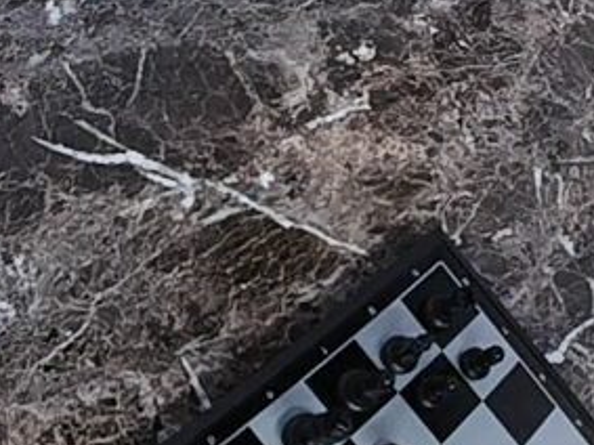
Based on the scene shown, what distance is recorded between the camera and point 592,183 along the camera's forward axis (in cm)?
43.2

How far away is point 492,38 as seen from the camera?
1.488 ft

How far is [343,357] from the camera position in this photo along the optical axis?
0.32 m

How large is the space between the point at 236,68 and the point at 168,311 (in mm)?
139

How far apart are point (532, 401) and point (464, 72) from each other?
0.674ft

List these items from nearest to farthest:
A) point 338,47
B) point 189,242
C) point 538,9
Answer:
point 189,242
point 338,47
point 538,9

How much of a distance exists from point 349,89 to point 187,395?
19.2cm

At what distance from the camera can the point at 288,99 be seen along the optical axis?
0.38m

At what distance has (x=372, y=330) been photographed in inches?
12.77

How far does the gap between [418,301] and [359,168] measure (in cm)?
8.0

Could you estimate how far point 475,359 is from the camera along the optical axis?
12.92 inches

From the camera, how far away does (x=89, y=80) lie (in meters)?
0.35

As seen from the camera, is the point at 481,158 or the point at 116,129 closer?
the point at 116,129

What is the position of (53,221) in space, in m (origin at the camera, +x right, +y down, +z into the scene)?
(-0.110, 0.001, 0.313)

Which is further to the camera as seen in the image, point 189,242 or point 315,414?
point 189,242

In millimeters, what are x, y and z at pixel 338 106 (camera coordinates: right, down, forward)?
(23, -63, 389)

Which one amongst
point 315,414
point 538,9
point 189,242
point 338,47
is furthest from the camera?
point 538,9

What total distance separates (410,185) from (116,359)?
0.590ft

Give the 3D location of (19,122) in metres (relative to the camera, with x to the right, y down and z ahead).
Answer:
(-0.132, -0.046, 0.325)

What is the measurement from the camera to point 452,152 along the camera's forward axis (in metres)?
0.40

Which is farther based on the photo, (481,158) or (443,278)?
(481,158)

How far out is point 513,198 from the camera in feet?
1.33

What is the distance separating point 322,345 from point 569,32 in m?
0.32
